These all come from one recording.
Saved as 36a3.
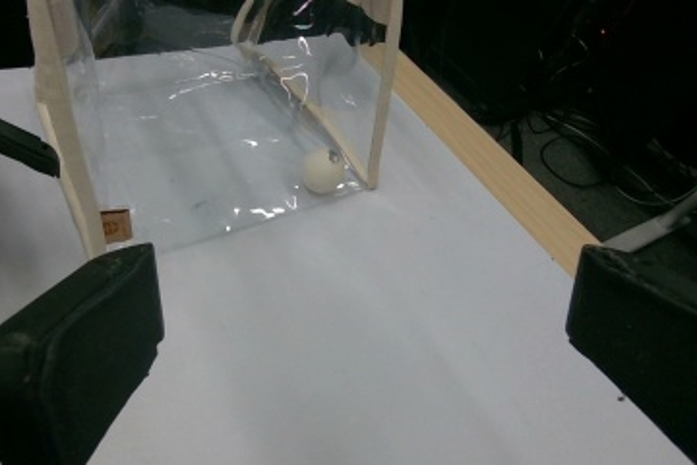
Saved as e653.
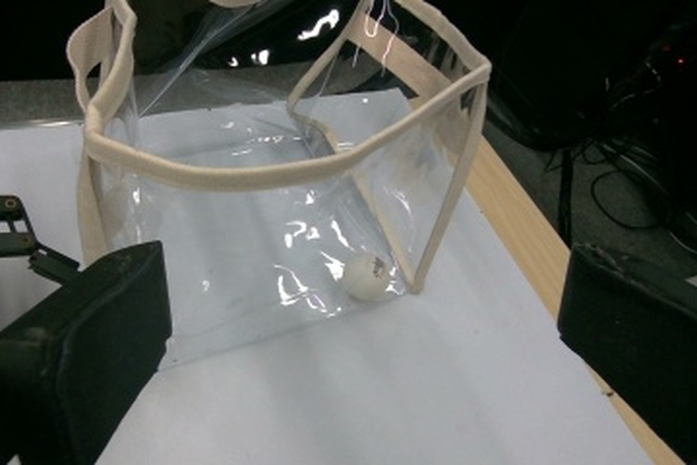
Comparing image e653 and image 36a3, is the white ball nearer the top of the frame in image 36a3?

Yes

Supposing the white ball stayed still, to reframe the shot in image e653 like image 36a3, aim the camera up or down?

Down

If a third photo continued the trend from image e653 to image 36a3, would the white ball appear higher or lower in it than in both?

Higher

